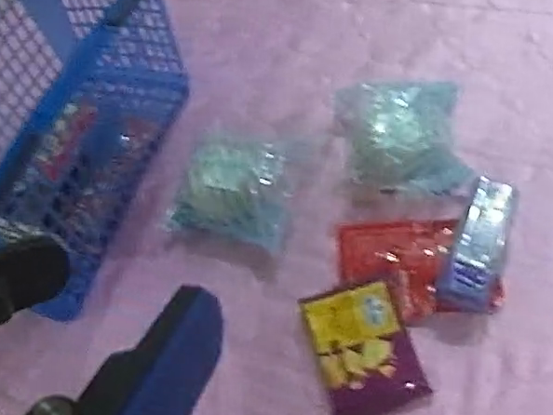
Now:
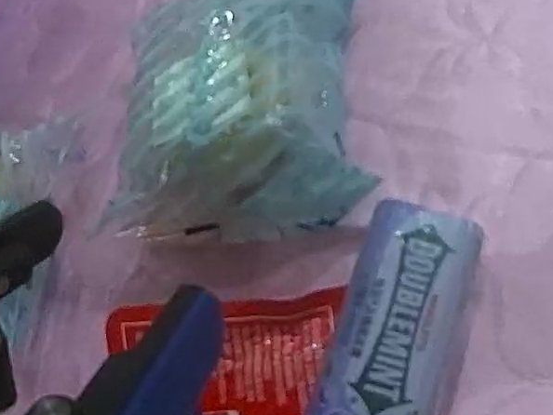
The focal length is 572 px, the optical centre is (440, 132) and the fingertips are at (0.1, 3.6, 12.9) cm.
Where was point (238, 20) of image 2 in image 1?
[409, 96]
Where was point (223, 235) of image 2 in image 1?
[397, 195]
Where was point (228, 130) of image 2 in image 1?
[413, 144]
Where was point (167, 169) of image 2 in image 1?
[386, 159]
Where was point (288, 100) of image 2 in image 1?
[437, 134]
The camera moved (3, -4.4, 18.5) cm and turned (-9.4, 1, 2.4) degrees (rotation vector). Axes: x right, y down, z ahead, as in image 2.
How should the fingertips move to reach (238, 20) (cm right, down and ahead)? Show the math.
Match in image 1: (409, 96)
Lens distortion: significant, but it mostly cancels in the depth
With the camera's turn undone = (409, 96) rotated by (9.4, -1, -2.4) degrees = (395, 1)
Disparity in x = 395 - 238 = 157 px
Pixels from centre = 395 - 440 = -45 px
Depth = (focal length * move right - pixels from centre * move ahead) / disparity = (572 * 3 - (-45) * 18.5) / 157 = (1716 - (-832.5)) / 157 = 2548.5 / 157 = 16.2 cm
Right of the camera ≈ -6.1 cm
Down from the camera ≈ -3.4 cm
From the fingertips = (right, down, depth) - fingertips = (-6.1, -3.4, 16.2) - (0.1, 3.6, 12.9) = (-6.2, -7.0, 3.3) cm
Would the fingertips close on that exact spot? no
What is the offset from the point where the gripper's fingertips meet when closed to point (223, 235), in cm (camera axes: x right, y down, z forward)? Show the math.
Match in image 1: (397, 195)
Lens distortion: significant, but it mostly cancels in the depth
With the camera's turn undone = (397, 195) rotated by (9.4, -1, -2.4) degrees = (388, 103)
Disparity in x = 388 - 223 = 165 px
Pixels from centre = 388 - 440 = -52 px
Depth = (focal length * move right - pixels from centre * move ahead) / disparity = (572 * 3 - (-52) * 18.5) / 165 = (1716 - (-962)) / 165 = 2678 / 165 = 16.2 cm
Right of the camera ≈ -6.6 cm
Down from the camera ≈ 3.1 cm
From the fingertips = (right, down, depth) - fingertips = (-6.6, 3.1, 16.2) - (0.1, 3.6, 12.9) = (-6.7, -0.5, 3.3) cm
Would the fingertips close on that exact spot? no
